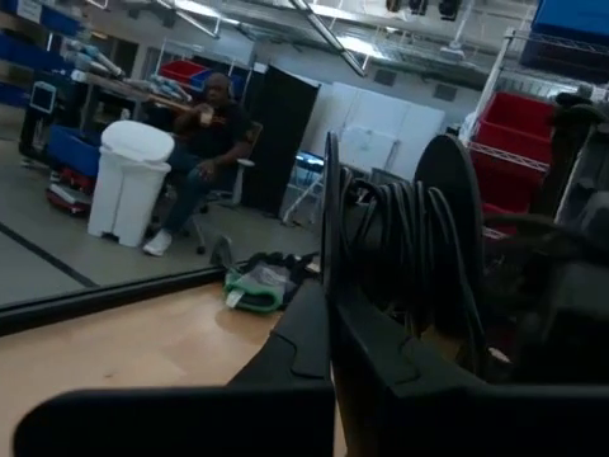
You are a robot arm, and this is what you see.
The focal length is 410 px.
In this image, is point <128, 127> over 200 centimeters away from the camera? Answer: Yep
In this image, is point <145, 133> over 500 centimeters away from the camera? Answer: Nope
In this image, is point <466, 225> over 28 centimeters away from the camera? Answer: Nope
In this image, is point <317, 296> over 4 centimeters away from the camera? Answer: Yep
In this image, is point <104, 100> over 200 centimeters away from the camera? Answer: Yep
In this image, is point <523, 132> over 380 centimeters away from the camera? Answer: Nope
